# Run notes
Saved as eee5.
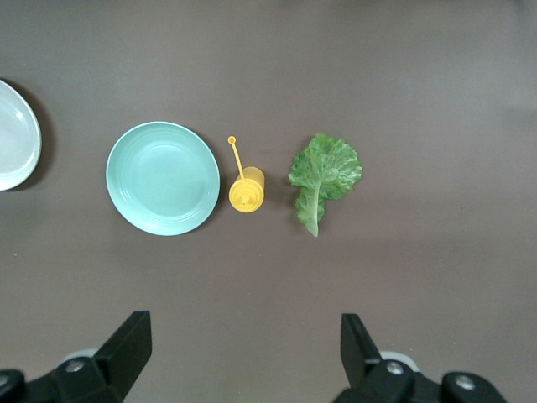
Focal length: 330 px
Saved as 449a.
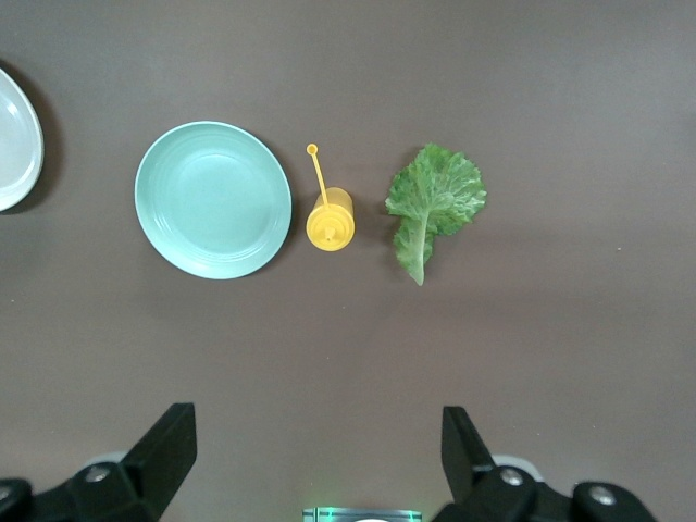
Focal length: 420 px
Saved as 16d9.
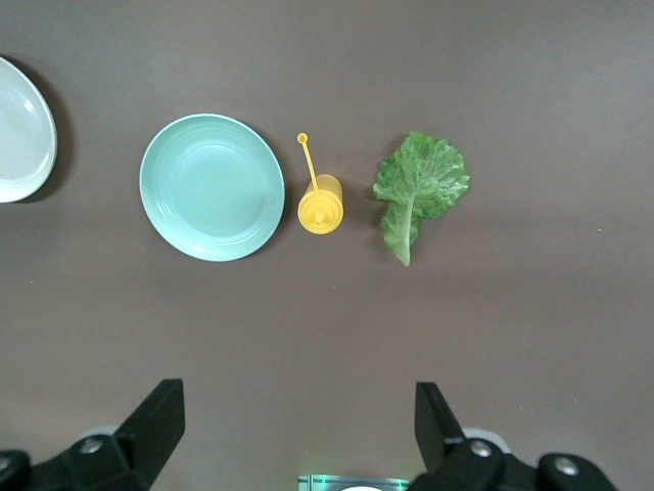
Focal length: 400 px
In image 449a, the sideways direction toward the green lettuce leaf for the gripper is right.
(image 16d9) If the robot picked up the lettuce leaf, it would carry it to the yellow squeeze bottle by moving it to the left in the frame.
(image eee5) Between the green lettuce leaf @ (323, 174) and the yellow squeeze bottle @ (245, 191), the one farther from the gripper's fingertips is the green lettuce leaf.
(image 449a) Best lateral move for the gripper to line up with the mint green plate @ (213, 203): left.
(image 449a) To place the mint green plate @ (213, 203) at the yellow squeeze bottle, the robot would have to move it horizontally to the right in the image.
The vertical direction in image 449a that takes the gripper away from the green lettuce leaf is down.
